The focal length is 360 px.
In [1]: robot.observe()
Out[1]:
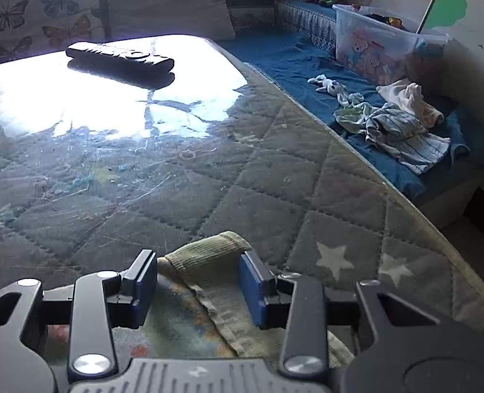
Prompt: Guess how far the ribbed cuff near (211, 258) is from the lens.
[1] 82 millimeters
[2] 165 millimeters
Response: 2

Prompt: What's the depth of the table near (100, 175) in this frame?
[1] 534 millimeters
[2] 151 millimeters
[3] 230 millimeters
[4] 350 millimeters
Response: 3

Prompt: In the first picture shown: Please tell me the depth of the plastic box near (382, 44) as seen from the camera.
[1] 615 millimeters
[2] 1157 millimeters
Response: 2

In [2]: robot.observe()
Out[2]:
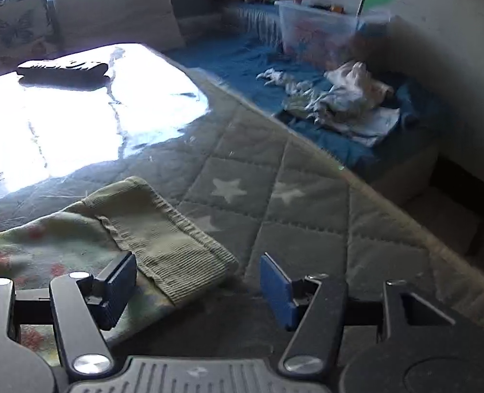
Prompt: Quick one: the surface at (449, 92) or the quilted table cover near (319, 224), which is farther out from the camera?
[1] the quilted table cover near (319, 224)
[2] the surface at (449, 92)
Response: 2

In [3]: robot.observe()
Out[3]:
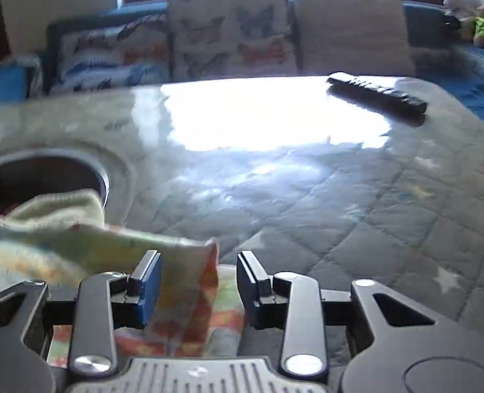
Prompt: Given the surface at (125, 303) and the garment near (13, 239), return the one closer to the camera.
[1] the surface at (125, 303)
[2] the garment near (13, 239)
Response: 1

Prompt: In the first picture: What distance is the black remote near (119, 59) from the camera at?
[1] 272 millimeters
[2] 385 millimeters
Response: 2

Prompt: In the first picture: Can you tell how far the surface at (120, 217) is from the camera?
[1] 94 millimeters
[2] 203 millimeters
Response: 2

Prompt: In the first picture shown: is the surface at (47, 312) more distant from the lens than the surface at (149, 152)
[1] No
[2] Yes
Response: 1

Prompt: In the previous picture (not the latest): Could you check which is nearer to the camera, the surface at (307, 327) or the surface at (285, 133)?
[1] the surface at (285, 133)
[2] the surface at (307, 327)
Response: 2

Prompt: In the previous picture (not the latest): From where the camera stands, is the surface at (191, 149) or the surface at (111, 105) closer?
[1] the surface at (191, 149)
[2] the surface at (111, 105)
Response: 1

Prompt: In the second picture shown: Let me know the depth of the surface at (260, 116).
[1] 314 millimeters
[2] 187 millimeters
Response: 1

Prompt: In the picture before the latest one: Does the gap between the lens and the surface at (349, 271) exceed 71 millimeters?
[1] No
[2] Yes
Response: 2

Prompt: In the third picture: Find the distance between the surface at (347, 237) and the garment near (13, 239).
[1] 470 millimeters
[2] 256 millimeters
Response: 2

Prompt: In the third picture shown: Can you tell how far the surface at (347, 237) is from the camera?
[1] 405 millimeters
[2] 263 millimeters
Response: 2

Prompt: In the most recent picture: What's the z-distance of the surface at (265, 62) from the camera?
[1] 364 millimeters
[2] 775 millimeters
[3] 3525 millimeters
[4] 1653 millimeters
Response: 4

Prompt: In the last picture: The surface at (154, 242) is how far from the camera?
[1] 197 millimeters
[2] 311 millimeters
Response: 1

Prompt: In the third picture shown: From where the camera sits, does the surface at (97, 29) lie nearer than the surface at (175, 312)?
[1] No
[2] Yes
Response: 1

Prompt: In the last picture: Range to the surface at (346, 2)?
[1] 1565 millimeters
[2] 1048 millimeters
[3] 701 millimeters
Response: 1

